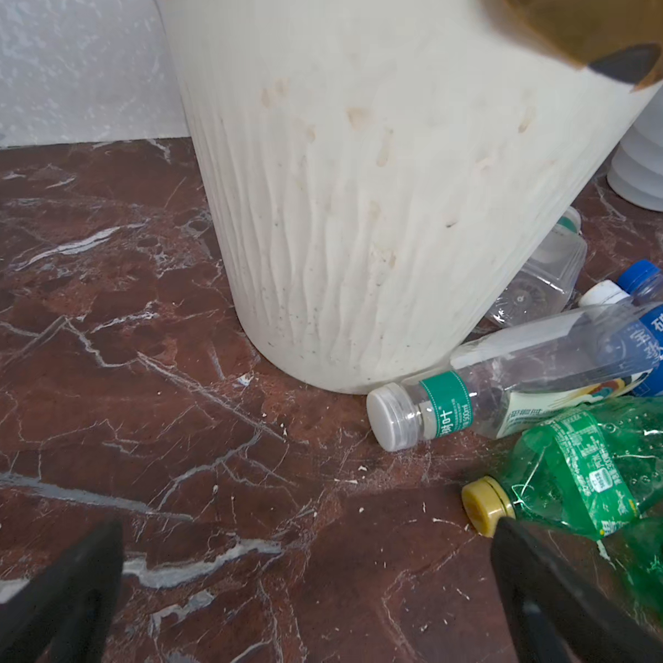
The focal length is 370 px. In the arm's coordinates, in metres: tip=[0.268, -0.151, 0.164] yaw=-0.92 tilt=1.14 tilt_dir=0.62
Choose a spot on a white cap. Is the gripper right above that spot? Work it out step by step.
White cap: at (390, 408)
Where the gripper would land: (284, 604)
Error right in the picture: about 0.064 m
Error up in the picture: about 0.092 m
Picture right, in the arm's axes = (cos(yaw), sin(yaw)) = (cos(-0.92), sin(-0.92)) = (0.606, -0.796)
Picture up, in the arm's axes = (-sin(yaw), cos(yaw)) = (0.796, 0.606)
Move = error right * picture right + error up * picture up = 0.064 * (0.606, -0.796) + 0.092 * (0.796, 0.606) = (0.112, 0.005) m
Goal = tip + move = (0.268, -0.151) + (0.112, 0.005) = (0.380, -0.146) m
Length of the move = sqrt(0.112^2 + 0.005^2) = 0.112 m
Lined up (within 0.02 m)? 0.112 >= 0.02, so no
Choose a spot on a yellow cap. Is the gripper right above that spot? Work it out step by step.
Yellow cap: at (486, 503)
Where the gripper would land: (284, 604)
Error right in the picture: about 0.120 m
Error up in the picture: about 0.043 m
Picture right, in the arm's axes = (cos(yaw), sin(yaw)) = (cos(-0.92), sin(-0.92)) = (0.606, -0.796)
Picture up, in the arm's axes = (-sin(yaw), cos(yaw)) = (0.796, 0.606)
Move = error right * picture right + error up * picture up = 0.120 * (0.606, -0.796) + 0.043 * (0.796, 0.606) = (0.107, -0.069) m
Goal = tip + move = (0.268, -0.151) + (0.107, -0.069) = (0.375, -0.220) m
Length of the move = sqrt(0.107^2 + (-0.069)^2) = 0.127 m
Lined up (within 0.02 m)? 0.127 >= 0.02, so no
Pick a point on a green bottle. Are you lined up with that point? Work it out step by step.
Green bottle: at (622, 452)
Where the gripper would land: (284, 604)
Error right in the picture: about 0.211 m
Error up in the picture: about 0.068 m
Picture right, in the arm's axes = (cos(yaw), sin(yaw)) = (cos(-0.92), sin(-0.92)) = (0.606, -0.796)
Picture up, in the arm's axes = (-sin(yaw), cos(yaw)) = (0.796, 0.606)
Move = error right * picture right + error up * picture up = 0.211 * (0.606, -0.796) + 0.068 * (0.796, 0.606) = (0.182, -0.127) m
Goal = tip + move = (0.268, -0.151) + (0.182, -0.127) = (0.450, -0.278) m
Length of the move = sqrt(0.182^2 + (-0.127)^2) = 0.222 m
Lined up (within 0.02 m)? 0.222 >= 0.02, so no
